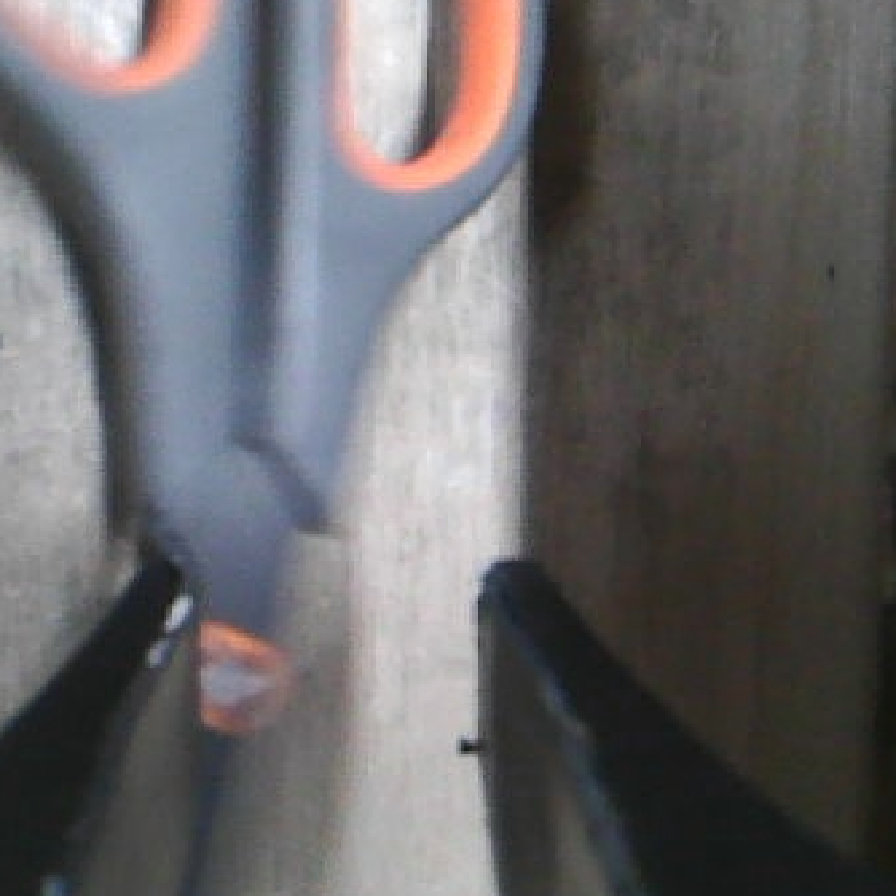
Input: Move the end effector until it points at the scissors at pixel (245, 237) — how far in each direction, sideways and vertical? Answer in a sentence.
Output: The sideways and vertical offset from the gripper's axis to the scissors at pixel (245, 237) is 14 millimetres to the left and 26 millimetres up.
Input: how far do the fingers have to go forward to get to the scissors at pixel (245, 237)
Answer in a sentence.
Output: The approach depth from the fingertips to the scissors at pixel (245, 237) is about 42 millimetres.
